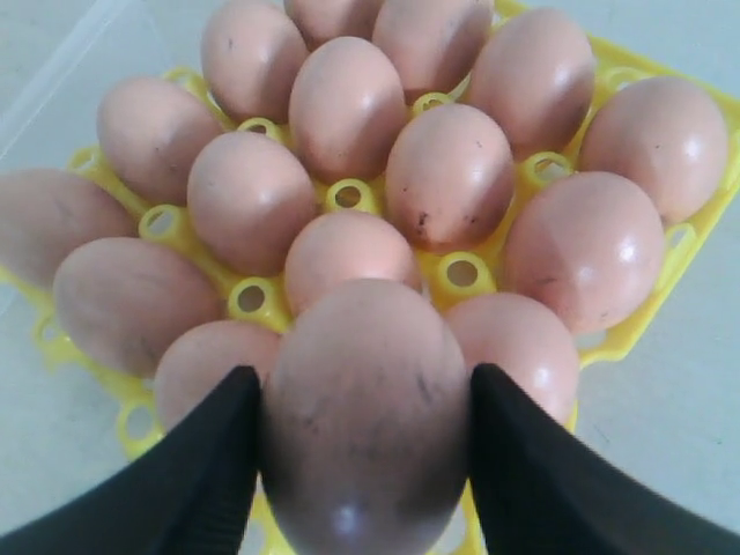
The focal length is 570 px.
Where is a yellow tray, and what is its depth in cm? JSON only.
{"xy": [456, 276], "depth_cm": 18.4}
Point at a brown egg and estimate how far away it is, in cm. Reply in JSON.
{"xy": [365, 398], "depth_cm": 9.2}
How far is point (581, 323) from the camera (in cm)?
16.5
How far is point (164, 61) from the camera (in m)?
0.30
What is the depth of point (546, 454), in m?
0.08
